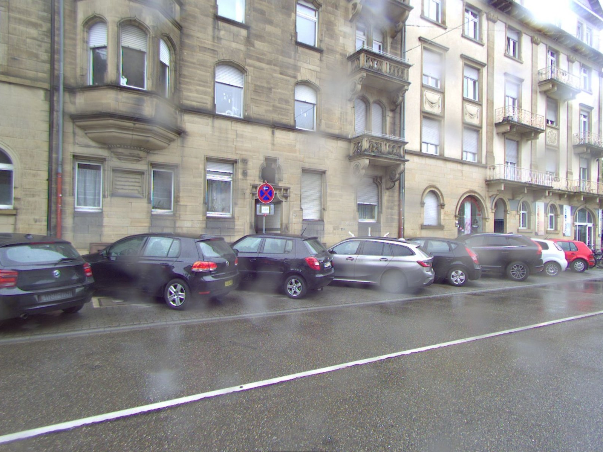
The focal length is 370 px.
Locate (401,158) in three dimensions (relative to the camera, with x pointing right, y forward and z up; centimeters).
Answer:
(472, 1772, 310)

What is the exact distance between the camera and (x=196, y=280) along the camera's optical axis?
7328 millimetres

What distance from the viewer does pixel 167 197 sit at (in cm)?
1370

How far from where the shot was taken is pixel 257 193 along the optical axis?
38.1 feet

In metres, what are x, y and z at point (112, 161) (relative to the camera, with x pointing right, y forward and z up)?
(-6.22, 12.14, 2.05)

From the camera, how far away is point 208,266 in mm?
7578

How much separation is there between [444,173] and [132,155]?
52.9ft

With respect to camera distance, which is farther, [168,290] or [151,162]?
[151,162]

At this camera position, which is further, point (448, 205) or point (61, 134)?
point (448, 205)

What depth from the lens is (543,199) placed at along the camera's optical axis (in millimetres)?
26748

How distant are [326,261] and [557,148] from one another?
2684 centimetres

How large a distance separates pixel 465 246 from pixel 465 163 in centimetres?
1154

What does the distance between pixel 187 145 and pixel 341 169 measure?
23.1 feet

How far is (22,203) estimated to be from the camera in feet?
35.6

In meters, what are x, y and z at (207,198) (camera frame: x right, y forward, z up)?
(-3.68, 14.56, 1.04)

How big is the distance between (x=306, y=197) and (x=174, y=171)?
5781mm

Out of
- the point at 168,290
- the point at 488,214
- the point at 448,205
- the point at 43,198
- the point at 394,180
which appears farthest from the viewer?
the point at 488,214

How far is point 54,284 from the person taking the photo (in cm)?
585

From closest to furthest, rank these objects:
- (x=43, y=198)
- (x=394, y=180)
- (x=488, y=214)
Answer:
(x=43, y=198) < (x=394, y=180) < (x=488, y=214)

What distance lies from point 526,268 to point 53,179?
640 inches

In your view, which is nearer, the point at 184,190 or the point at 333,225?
the point at 184,190

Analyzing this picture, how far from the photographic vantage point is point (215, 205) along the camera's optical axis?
47.3 ft

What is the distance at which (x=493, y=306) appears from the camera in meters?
8.24
